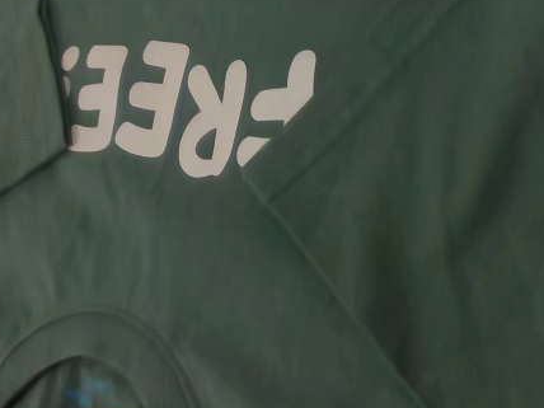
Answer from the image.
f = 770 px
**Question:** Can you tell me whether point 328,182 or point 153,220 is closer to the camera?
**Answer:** point 328,182

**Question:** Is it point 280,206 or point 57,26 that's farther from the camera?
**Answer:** point 57,26

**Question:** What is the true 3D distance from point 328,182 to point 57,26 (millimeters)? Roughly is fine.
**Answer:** about 215 mm

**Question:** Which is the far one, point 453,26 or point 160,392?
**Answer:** point 160,392

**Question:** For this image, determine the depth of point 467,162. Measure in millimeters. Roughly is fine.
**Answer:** about 246 mm

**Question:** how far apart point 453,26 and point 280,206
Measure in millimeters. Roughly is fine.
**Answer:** about 91 mm

